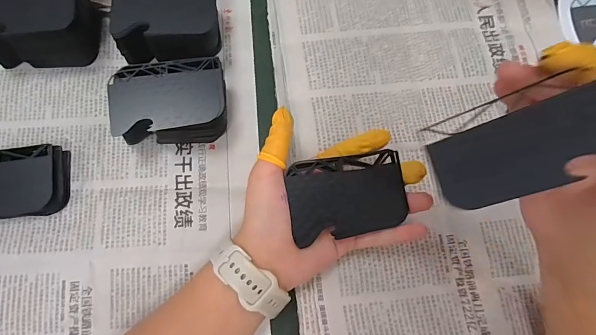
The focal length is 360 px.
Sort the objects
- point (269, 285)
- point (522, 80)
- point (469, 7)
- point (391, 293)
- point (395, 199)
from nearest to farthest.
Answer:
point (522, 80), point (269, 285), point (395, 199), point (391, 293), point (469, 7)

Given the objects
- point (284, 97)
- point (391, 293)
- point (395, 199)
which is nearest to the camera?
point (395, 199)

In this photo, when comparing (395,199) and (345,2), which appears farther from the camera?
(345,2)

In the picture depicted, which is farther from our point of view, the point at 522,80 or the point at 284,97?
the point at 284,97

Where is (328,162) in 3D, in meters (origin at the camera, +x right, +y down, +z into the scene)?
(0.021, -0.004, 0.265)

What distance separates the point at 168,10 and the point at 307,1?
13.9 cm

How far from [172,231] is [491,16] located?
36.3 centimetres

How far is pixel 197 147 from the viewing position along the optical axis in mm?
310

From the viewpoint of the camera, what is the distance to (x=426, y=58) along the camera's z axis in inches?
13.84

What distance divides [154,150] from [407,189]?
8.27 inches

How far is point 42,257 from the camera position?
26.5 cm

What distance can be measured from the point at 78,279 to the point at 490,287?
330mm

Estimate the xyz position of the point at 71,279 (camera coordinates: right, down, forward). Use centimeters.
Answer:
(-18.0, 8.9, 26.6)

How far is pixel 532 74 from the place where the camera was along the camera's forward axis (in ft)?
0.64

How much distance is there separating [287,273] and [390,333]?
104 mm

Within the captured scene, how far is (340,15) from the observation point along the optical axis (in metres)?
0.35

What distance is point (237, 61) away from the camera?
33.4 cm

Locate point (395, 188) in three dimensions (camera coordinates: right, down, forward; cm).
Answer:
(6.9, 1.5, 26.9)

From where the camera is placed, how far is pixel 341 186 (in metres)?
0.27

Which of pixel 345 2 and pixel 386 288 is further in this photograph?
pixel 345 2

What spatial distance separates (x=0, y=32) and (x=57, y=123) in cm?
8.0

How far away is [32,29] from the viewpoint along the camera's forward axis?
10.09 inches

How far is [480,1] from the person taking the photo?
0.37m
